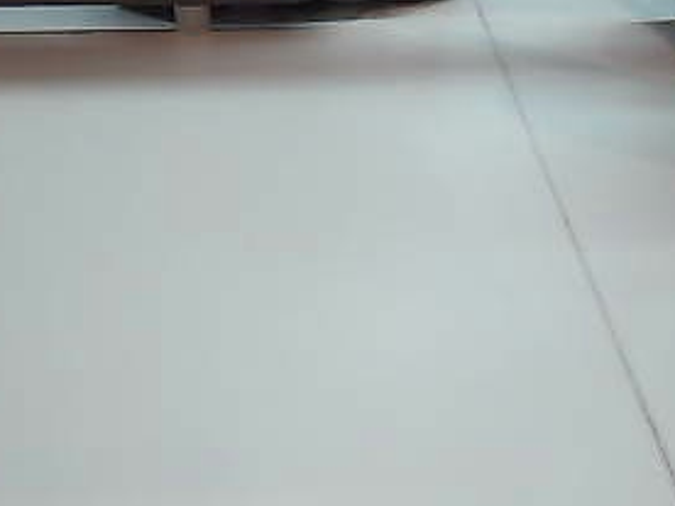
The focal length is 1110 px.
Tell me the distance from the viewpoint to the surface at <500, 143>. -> 58.8 cm
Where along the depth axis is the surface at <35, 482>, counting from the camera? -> 35.3 cm
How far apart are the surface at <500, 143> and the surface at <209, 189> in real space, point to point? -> 15.8 cm
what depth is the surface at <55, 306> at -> 44.8 cm
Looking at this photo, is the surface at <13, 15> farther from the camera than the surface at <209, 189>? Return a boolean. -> true
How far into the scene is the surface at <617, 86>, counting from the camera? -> 65.6 cm
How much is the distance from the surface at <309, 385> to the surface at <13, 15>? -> 50.8 cm
